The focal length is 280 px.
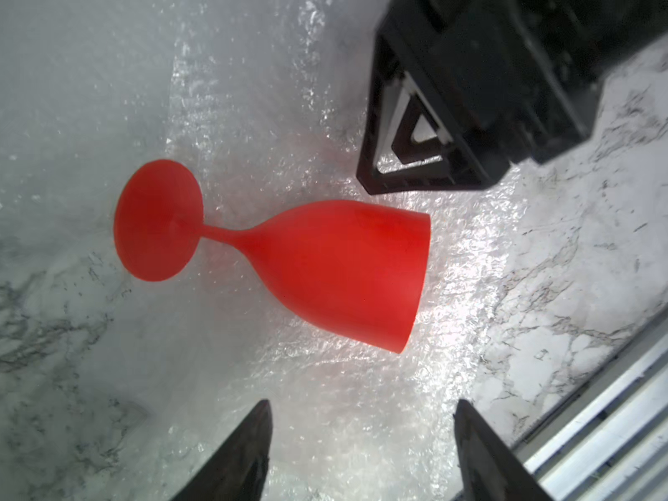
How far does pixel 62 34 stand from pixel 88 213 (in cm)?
13.6

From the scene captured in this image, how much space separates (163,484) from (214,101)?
0.285 meters

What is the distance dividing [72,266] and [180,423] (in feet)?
0.473

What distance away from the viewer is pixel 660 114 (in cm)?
20.5

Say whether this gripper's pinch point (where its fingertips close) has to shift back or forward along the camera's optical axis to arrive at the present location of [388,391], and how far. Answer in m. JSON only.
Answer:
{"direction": "forward", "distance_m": 0.121}

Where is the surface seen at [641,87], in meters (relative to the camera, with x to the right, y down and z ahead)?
(0.250, -0.125, 0.207)

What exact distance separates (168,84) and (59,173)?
0.109m

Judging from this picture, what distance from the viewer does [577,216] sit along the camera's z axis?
208mm

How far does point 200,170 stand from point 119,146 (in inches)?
2.62

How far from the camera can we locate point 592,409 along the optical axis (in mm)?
201

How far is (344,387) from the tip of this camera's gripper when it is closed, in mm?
134

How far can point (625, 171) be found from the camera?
206 mm

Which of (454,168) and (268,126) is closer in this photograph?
(454,168)

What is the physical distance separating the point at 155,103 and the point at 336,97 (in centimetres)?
14.4

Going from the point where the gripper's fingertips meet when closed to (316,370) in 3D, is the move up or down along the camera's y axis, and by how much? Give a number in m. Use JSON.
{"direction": "down", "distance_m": 0.037}

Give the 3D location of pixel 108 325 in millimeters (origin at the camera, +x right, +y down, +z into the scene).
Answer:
(-176, 56, 236)

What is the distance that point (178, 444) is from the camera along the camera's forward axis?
22.9 centimetres

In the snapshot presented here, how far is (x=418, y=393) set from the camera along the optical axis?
21.3 centimetres

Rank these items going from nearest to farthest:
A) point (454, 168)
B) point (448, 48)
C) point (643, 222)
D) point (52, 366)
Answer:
point (448, 48), point (454, 168), point (643, 222), point (52, 366)

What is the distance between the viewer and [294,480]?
0.721ft

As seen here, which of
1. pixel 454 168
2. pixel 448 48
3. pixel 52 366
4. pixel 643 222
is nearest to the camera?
pixel 448 48

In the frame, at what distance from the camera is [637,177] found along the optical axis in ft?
0.673

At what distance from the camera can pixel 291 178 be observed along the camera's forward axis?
228mm

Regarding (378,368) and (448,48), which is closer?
(448,48)

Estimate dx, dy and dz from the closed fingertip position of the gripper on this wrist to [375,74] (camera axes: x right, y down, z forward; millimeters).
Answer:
(8, -114, 11)

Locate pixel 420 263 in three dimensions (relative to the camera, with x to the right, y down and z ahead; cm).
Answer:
(4.0, 0.6, 12.6)

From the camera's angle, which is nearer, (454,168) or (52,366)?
(454,168)
